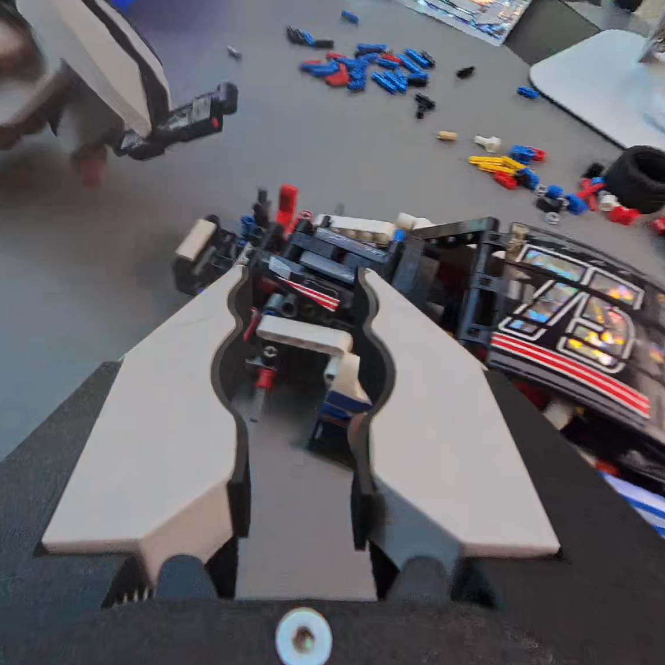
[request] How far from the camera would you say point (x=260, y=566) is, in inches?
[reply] ~7.1 in
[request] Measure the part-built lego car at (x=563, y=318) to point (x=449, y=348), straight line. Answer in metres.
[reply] ~0.092 m
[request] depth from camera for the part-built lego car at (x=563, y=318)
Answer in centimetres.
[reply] ~17.2 cm
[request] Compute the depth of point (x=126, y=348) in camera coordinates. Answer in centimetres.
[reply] ~21.2 cm
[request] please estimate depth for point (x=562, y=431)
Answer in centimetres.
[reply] ~17.6 cm
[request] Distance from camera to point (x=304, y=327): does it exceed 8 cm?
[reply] yes
